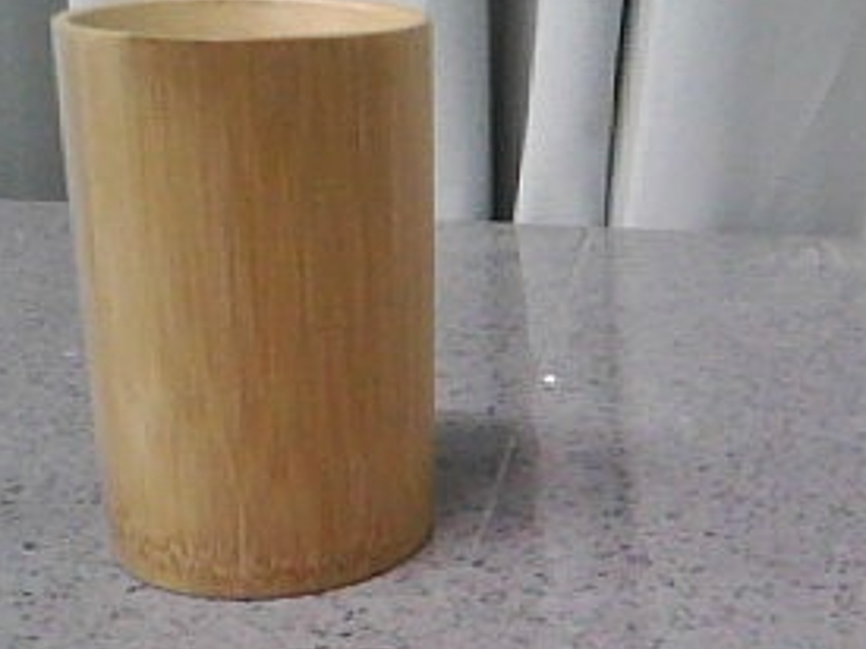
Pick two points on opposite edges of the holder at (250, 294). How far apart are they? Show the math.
Physical size: about 7.9 cm
Opposite edges: (80, 303), (433, 285)
Apparent size = sqrt((433 - 80)^2 + (303 - 285)^2) = 353 px
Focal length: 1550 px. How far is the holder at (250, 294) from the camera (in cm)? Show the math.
Depth = focal length * physical size / apparent size = 1550 * 7.9 / 353 = 34.7 cm
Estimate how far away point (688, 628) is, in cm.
35.3
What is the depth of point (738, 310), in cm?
58.7
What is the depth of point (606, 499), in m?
0.421
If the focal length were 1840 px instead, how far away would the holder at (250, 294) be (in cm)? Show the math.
Depth = focal length * physical size / apparent size = 1840 * 7.9 / 353 = 41.2 cm
